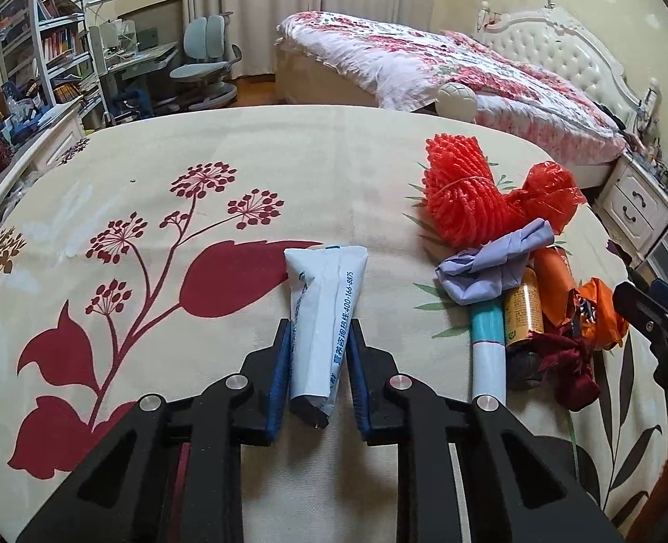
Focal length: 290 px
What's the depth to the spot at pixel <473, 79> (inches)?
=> 20.9 in
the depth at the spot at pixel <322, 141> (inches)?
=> 10.2 in
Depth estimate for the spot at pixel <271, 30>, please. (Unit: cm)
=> 188.7 cm
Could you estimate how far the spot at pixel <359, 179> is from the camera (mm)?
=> 220 mm
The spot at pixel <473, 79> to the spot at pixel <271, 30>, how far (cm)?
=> 237.4 cm
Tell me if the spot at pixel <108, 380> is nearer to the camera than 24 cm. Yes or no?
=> yes
